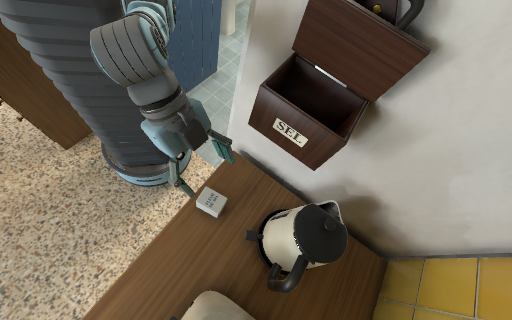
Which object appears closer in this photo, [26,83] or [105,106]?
[105,106]

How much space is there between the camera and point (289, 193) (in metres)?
0.696

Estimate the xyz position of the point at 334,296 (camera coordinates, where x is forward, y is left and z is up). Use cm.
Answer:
(59.2, -21.8, -37.8)

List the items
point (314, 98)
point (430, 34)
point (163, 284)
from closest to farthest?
1. point (430, 34)
2. point (314, 98)
3. point (163, 284)

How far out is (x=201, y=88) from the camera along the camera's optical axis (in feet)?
6.188

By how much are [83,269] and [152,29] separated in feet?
4.808

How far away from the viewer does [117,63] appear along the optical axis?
0.727ft

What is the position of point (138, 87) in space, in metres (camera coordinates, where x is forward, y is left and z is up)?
(0.257, 0.141, 0.087)

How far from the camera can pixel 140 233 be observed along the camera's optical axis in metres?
1.309

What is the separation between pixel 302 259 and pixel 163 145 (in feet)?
1.083

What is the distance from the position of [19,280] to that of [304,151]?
63.99 inches

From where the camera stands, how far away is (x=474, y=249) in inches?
18.19

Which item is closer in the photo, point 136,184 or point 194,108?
point 194,108

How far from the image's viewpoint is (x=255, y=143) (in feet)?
2.164

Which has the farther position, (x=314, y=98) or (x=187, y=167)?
(x=187, y=167)

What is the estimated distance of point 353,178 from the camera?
520 millimetres

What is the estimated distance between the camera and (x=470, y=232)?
43.6cm

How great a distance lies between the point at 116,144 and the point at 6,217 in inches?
34.04

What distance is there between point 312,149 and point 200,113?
0.601ft

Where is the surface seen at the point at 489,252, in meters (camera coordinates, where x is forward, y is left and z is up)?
(0.445, -0.486, -0.192)

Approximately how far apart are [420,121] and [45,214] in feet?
5.846

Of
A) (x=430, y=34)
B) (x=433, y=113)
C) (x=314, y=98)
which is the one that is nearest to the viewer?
(x=430, y=34)

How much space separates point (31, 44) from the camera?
0.546 m
